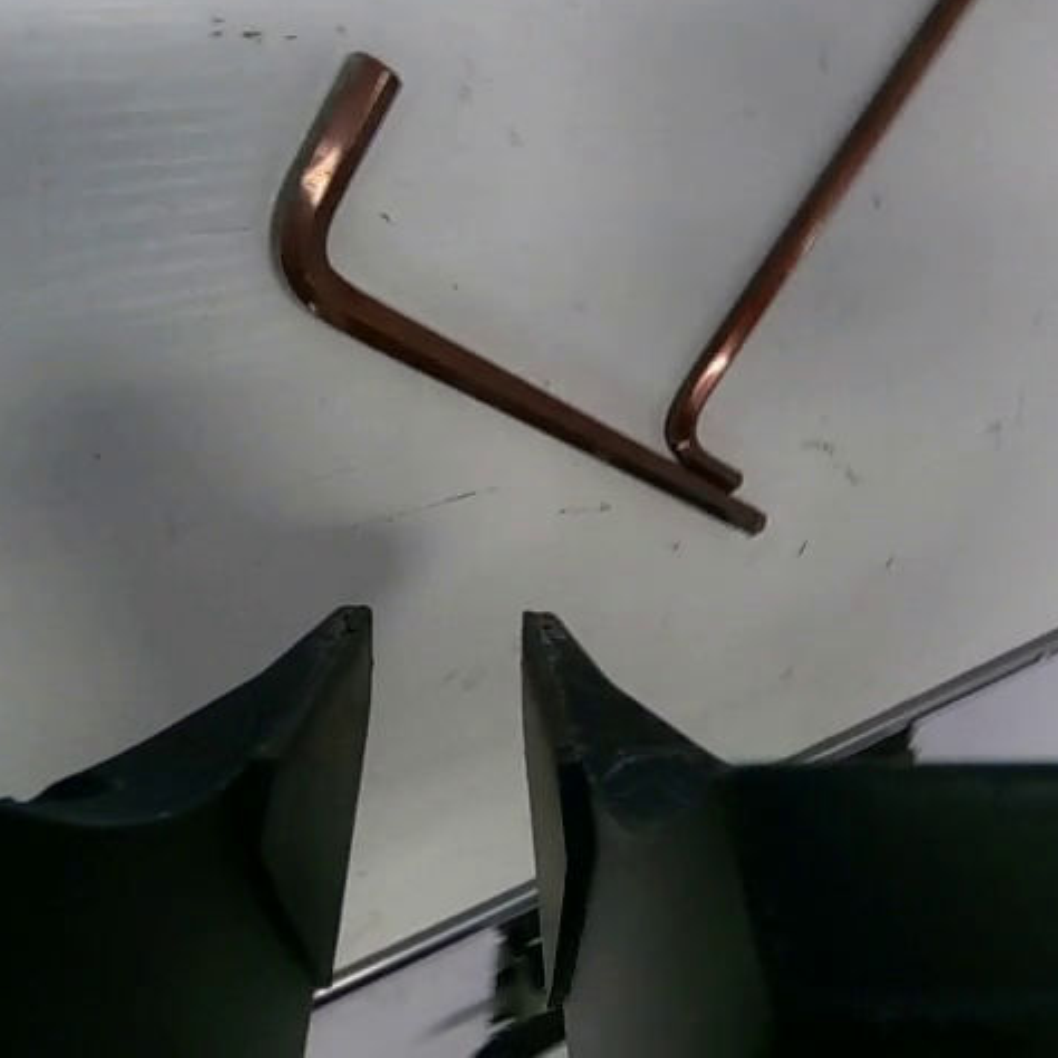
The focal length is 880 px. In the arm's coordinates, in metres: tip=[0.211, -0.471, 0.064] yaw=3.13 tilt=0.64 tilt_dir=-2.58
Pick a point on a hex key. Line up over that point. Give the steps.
Hex key: pixel (362, 97)
Spot straight below the gripper: (341, 518)
Gap right in the picture ≈ 0.008 m
Gap up in the picture ≈ 0.079 m
Picture right, in the arm's axes = (cos(yaw), sin(yaw)) = (cos(3.13), sin(3.13)) = (-1.000, 0.012)
Picture up, in the arm's axes = (-sin(yaw), cos(yaw)) = (-0.012, -1.000)
Move = gap right × picture right + gap up × picture up = 0.008 × (-1.000, 0.012) + 0.079 × (-0.012, -1.000) = (-0.009, -0.079) m
Target = tip + move = (0.211, -0.471) + (-0.009, -0.079) = (0.202, -0.550) m
Length of the move = √((-0.009)² + (-0.079)²) = 0.080 m
Lined up before moving (within 0.02 m)? 0.080 ≥ 0.02, so no
